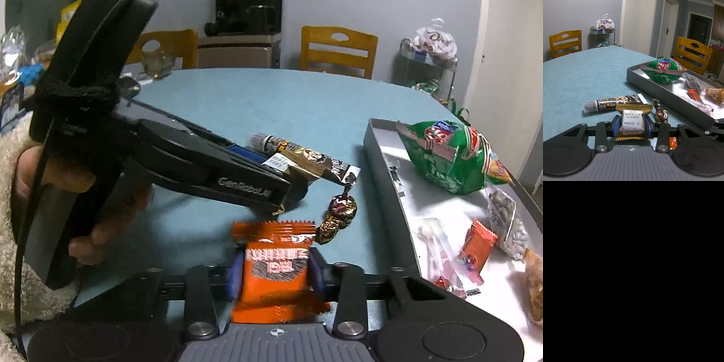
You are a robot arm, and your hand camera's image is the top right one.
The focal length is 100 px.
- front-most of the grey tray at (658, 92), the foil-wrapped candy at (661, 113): the foil-wrapped candy
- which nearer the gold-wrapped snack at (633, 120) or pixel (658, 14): the gold-wrapped snack at (633, 120)
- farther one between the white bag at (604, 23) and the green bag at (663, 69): the white bag
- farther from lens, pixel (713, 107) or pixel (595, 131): pixel (713, 107)
